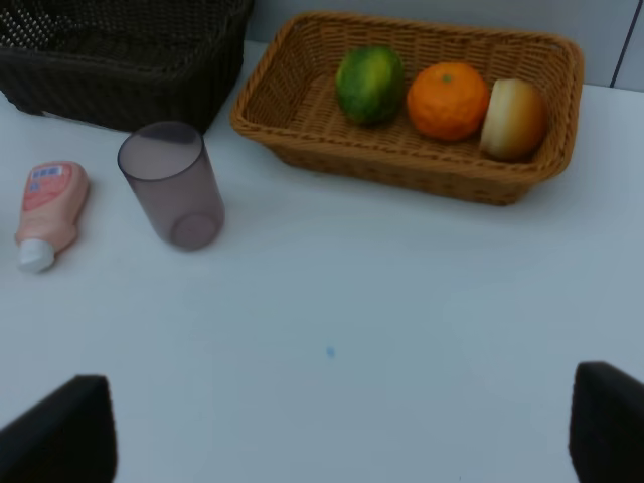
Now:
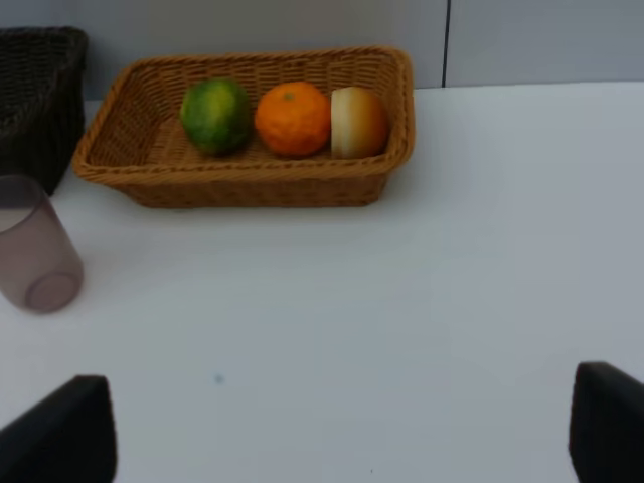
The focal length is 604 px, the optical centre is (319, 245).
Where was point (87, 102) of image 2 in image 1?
[246, 42]
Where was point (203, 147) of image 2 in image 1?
[352, 116]
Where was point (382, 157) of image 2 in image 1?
[535, 166]
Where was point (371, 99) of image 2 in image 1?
[535, 96]
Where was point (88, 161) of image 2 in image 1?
[244, 115]
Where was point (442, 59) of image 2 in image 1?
[618, 59]
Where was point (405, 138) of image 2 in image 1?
[562, 148]
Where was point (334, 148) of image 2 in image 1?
[483, 142]
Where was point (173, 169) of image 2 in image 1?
[322, 139]
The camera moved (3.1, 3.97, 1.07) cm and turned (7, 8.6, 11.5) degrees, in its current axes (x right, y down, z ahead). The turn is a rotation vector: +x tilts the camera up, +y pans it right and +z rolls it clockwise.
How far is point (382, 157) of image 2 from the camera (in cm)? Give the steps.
Match in image 1: (535, 166)
Lens distortion: small
Without the rotation = (535, 166) rotated by (-7, -8.6, -11.5) degrees = (424, 211)
Shift in y = 211 - 157 = 54 px
Pixels from centre = 211 - 245 = -34 px
Depth = (focal length * move down - pixels from centre * move ahead) / shift = (604 * 3.97 - (-34) * 1.07) / 54 = (2397.88 - (-36.38)) / 54 = 2434.26 / 54 = 45.1 cm
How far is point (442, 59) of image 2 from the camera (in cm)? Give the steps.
Match in image 1: (618, 59)
Lens distortion: small
Without the rotation = (618, 59) rotated by (-7, -8.6, -11.5) degrees = (474, 103)
Shift in y = 103 - 59 = 44 px
Pixels from centre = 103 - 245 = -142 px
Depth = (focal length * move down - pixels from centre * move ahead) / shift = (604 * 3.97 - (-142) * 1.07) / 44 = (2397.88 - (-151.94)) / 44 = 2549.82 / 44 = 58.0 cm
